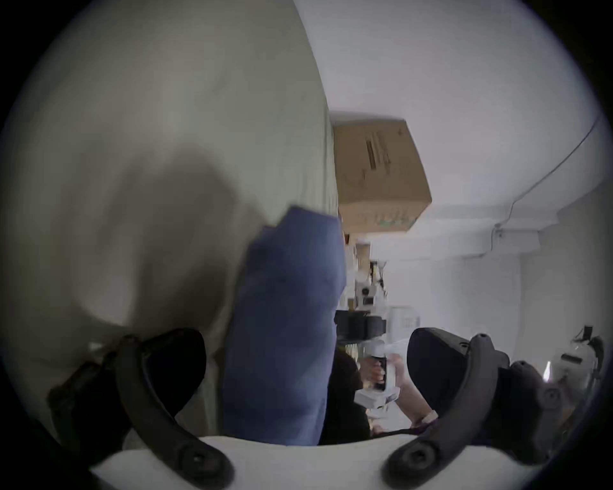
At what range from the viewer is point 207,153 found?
7.6 cm

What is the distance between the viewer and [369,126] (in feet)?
3.08

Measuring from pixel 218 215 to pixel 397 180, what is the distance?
3.106 ft

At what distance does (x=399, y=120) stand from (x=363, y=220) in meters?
0.73

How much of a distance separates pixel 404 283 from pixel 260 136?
350.1cm

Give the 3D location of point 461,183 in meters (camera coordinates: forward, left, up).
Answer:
(1.371, -1.607, 0.642)

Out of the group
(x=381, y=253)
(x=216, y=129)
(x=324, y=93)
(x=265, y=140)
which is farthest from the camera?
(x=381, y=253)

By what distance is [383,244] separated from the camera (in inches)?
107.40

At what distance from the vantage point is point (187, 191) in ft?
0.22

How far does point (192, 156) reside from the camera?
2.64 inches

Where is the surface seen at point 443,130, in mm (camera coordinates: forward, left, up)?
(859, -948, 798)

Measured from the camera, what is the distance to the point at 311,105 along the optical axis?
1.104 feet

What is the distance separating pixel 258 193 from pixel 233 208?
1.35 inches

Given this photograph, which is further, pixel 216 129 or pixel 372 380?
pixel 372 380

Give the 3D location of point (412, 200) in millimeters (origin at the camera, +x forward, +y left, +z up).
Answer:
(779, -521, 220)

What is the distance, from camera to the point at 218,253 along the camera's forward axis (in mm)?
89

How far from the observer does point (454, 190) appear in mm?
1521

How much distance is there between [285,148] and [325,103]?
766 millimetres

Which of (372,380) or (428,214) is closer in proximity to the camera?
(372,380)

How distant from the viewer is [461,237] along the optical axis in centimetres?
235.2

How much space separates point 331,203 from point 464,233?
9.848 feet

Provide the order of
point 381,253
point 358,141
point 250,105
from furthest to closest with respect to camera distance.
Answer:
point 381,253 > point 358,141 > point 250,105

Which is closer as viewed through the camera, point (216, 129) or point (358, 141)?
point (216, 129)
